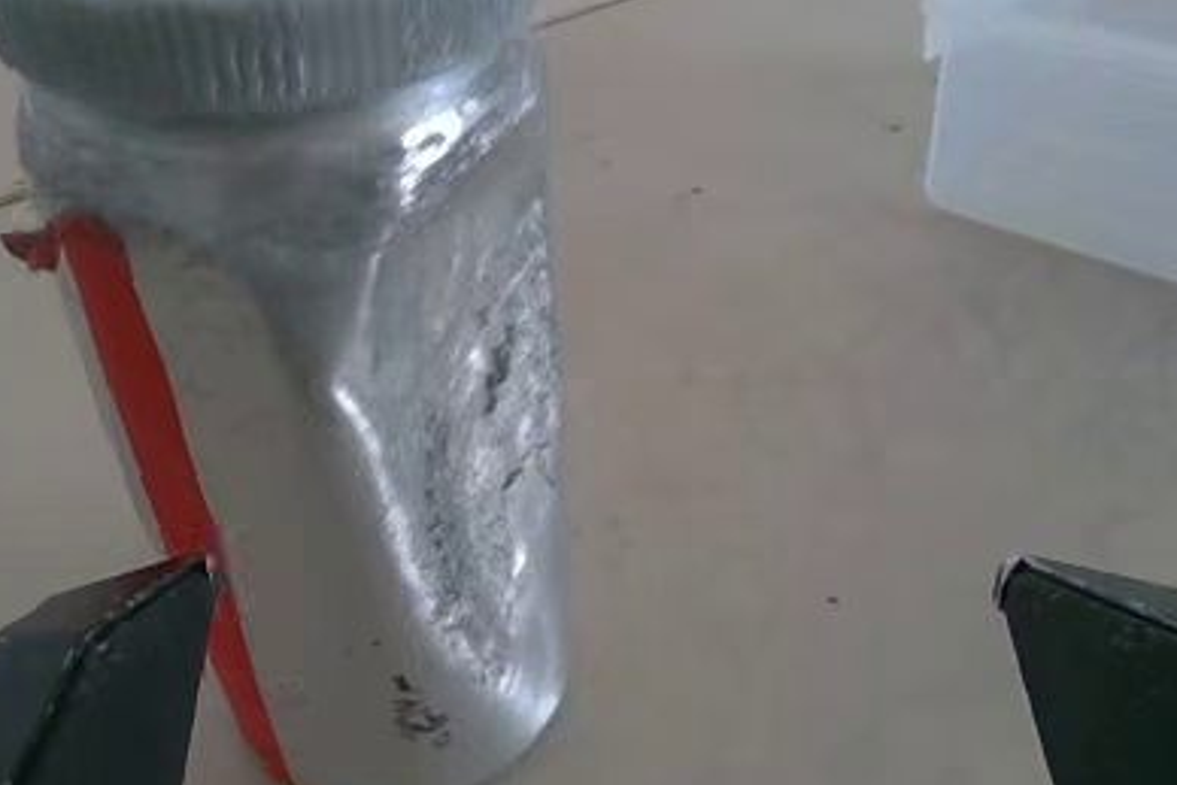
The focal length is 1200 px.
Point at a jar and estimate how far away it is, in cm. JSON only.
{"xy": [265, 22], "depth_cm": 9.4}
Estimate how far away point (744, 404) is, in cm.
22.4
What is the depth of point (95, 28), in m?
0.096
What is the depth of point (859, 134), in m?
0.297
